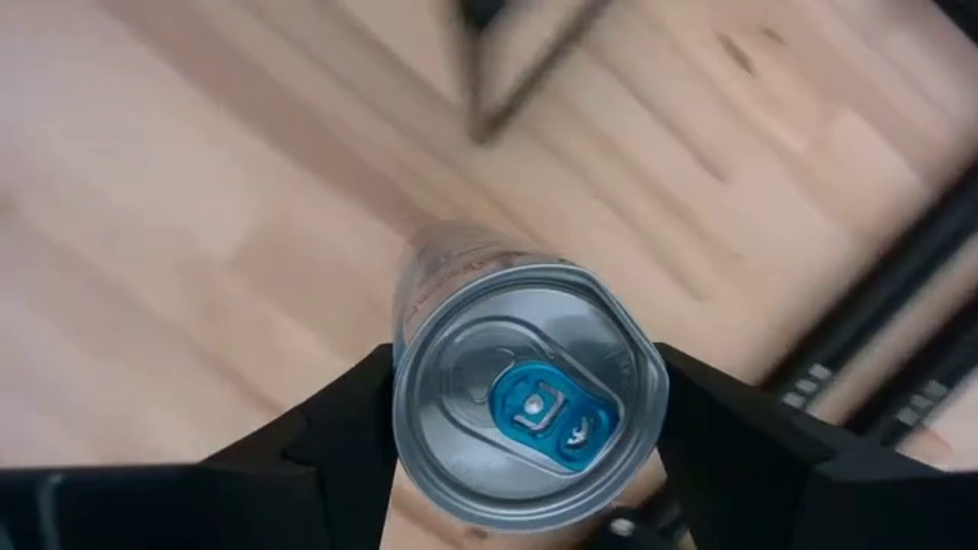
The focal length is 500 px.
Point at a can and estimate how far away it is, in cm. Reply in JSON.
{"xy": [531, 382], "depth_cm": 8.5}
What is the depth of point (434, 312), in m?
0.08
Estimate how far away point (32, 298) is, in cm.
26.3
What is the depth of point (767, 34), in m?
0.26
